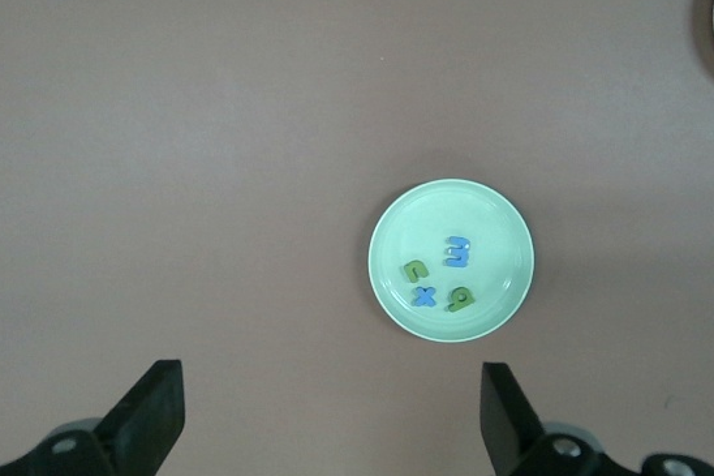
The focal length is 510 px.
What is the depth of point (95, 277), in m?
0.644
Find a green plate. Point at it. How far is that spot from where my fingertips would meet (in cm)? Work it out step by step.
Where the fingertips would meet: at (332, 391), depth ≈ 16.4 cm
Green plate: at (451, 252), depth ≈ 63.1 cm
Ahead = object depth - fingertip depth = 63.1 - 16.4 = 46.7 cm
Right of the fingertips ≈ 12.0 cm
Down from the fingertips ≈ 0.3 cm
Straight-line distance = √(ahead² + right² + down²) = √(46.7² + 12.0² + 0.3²) = 48.2 cm
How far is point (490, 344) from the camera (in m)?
0.644
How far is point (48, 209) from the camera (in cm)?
63.8
